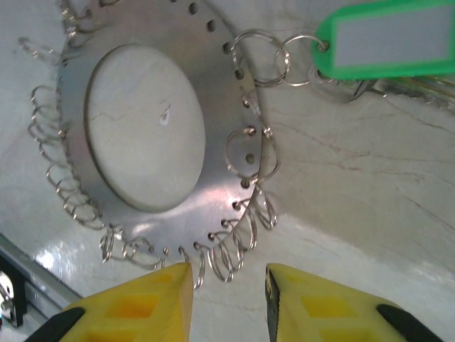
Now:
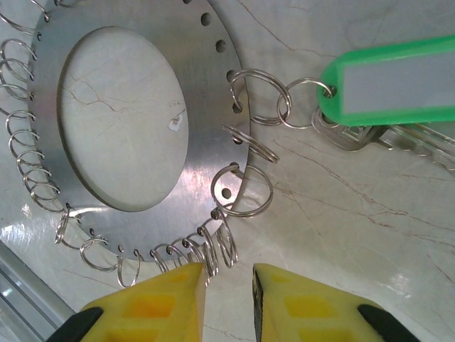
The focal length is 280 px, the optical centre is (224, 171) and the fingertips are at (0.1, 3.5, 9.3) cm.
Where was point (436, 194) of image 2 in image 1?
[389, 129]
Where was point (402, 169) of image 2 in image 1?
[356, 114]
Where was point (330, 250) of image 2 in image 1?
[313, 203]
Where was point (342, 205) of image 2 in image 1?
[313, 159]
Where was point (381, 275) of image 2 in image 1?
[361, 217]
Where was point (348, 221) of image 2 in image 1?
[321, 172]
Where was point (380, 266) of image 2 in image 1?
[358, 209]
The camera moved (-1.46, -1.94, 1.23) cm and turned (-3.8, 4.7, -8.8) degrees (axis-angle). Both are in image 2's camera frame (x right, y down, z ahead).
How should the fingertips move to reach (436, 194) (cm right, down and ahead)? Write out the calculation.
Match in image 1: (389, 129)
Lens distortion: small
Corrected for the turn = (389, 129) rotated by (3.8, -4.7, 8.8) degrees = (366, 135)
Disparity in x = 366 - 436 = -70 px
Pixels from centre = 366 - 224 = 142 px
Depth = (focal length * move right - pixels from centre * move ahead) / disparity = (280 * (-1.46) - 142 * 1.23) / (-70) = (-408.8 - 174.66) / (-70) = -583.46 / (-70) = 8.3 cm
Right of the camera = (x - centre x) * depth / focal length = (436 - 224) * 8.3 / 280 = 6.3 cm
Down from the camera = (y - centre y) * depth / focal length = (194 - 171) * 8.3 / 280 = 0.7 cm
From the fingertips = (right, down, depth) - fingertips = (6.3, 0.7, 8.3) - (0.1, 3.5, 9.3) = (6.2, -2.8, -1.0) cm
Is that point where the fingertips would close? no
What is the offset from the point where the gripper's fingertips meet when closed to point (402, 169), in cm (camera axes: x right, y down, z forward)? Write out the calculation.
Match in image 1: (356, 114)
Lens distortion: small
Corrected for the turn = (356, 114) rotated by (3.8, -4.7, 8.8) degrees = (339, 116)
Disparity in x = 339 - 402 = -63 px
Pixels from centre = 339 - 224 = 115 px
Depth = (focal length * move right - pixels from centre * move ahead) / disparity = (280 * (-1.46) - 115 * 1.23) / (-63) = (-408.8 - 141.45) / (-63) = -550.25 / (-63) = 8.7 cm
Right of the camera = (x - centre x) * depth / focal length = (402 - 224) * 8.7 / 280 = 5.5 cm
Down from the camera = (y - centre y) * depth / focal length = (169 - 171) * 8.7 / 280 = -0.1 cm
From the fingertips = (right, down, depth) - fingertips = (5.5, -0.1, 8.7) - (0.1, 3.5, 9.3) = (5.4, -3.6, -0.6) cm
Is that point where the fingertips would close? no
